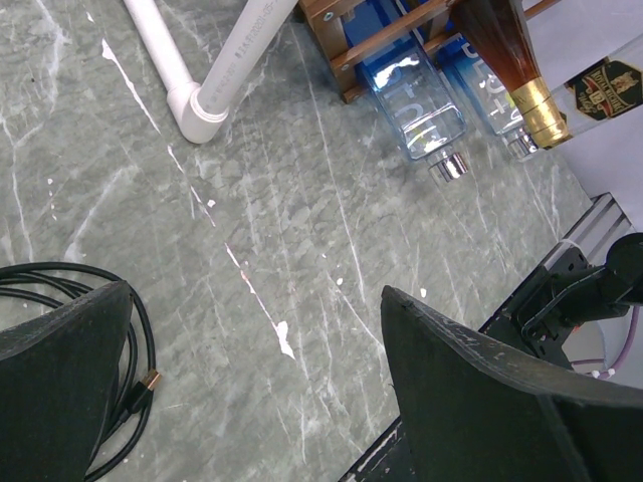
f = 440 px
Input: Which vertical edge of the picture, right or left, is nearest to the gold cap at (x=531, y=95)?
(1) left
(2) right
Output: 2
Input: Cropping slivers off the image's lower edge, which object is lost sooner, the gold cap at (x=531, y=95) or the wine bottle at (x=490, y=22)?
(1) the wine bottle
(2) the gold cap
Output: 2
